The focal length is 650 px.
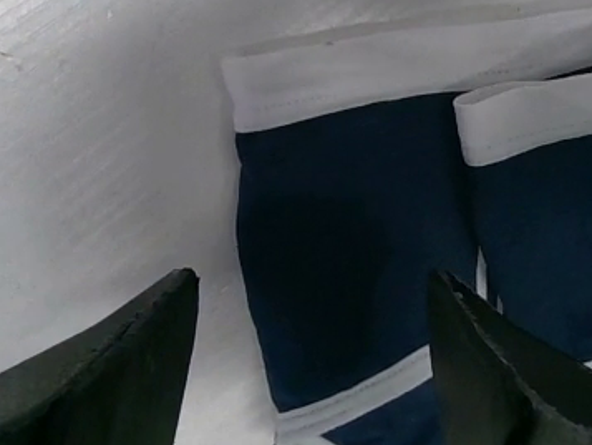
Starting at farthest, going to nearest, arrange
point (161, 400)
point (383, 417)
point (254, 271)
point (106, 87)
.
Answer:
point (383, 417)
point (254, 271)
point (106, 87)
point (161, 400)

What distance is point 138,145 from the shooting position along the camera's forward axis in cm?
14.9

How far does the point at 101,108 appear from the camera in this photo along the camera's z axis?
0.145 m

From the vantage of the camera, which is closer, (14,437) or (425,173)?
(14,437)

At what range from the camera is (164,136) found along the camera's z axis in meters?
0.150

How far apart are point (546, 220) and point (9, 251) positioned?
5.19 inches

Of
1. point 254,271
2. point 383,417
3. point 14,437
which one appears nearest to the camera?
point 14,437

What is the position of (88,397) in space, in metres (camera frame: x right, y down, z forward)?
(-0.026, 0.022, 0.086)

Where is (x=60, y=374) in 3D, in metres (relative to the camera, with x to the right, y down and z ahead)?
(-0.031, 0.020, 0.090)

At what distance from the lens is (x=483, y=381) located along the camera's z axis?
9.3 centimetres

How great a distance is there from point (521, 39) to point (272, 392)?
11.1 cm

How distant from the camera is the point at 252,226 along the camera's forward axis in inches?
6.26

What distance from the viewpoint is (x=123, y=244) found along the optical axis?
0.159m

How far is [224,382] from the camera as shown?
181 mm

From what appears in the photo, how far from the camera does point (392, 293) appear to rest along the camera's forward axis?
0.167 meters

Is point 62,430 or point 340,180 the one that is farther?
point 340,180

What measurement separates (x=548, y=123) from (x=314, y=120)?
0.182ft

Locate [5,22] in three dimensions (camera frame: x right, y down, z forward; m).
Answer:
(-0.059, -0.041, 0.134)

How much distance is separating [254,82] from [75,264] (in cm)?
6.1

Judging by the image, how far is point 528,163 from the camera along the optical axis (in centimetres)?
15.7

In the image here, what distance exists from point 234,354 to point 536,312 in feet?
0.272

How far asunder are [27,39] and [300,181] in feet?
0.219

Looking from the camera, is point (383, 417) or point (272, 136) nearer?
point (272, 136)
